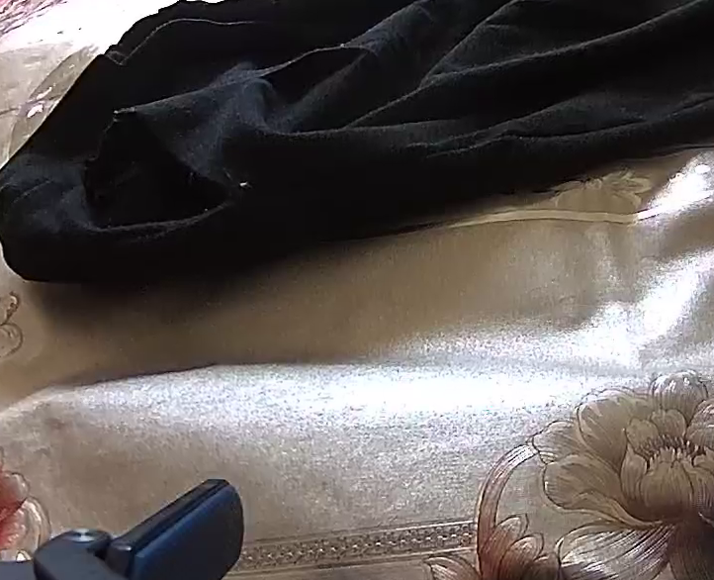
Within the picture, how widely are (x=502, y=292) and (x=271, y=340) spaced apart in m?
0.074

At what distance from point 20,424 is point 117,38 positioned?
39.8cm

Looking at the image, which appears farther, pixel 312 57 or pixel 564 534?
pixel 312 57

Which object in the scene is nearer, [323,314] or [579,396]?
[579,396]

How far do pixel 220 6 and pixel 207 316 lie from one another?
212 millimetres

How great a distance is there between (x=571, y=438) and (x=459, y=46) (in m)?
0.198

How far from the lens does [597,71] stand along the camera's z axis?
0.947ft

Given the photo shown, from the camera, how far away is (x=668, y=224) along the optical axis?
22.5 centimetres

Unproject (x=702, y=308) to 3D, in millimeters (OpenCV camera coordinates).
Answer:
(98, 5, 194)

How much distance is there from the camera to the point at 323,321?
0.764ft

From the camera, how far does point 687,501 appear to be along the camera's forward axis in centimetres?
14.3

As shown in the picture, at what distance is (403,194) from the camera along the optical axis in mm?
244

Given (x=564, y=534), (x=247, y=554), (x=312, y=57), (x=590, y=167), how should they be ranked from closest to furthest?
1. (x=564, y=534)
2. (x=247, y=554)
3. (x=590, y=167)
4. (x=312, y=57)

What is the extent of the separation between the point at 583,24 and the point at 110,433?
26.8 centimetres

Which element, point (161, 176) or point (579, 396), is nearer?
point (579, 396)

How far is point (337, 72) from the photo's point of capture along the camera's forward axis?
290 millimetres

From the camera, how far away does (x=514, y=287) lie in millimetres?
222

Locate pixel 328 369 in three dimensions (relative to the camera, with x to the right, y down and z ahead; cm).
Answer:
(-0.8, 2.3, 21.1)

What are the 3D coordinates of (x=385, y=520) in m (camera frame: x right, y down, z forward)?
(0.005, 0.052, 0.162)

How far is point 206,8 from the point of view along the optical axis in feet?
1.245

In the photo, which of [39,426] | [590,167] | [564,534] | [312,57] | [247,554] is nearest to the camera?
[564,534]

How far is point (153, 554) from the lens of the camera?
105 millimetres

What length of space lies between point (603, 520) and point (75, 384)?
177 millimetres
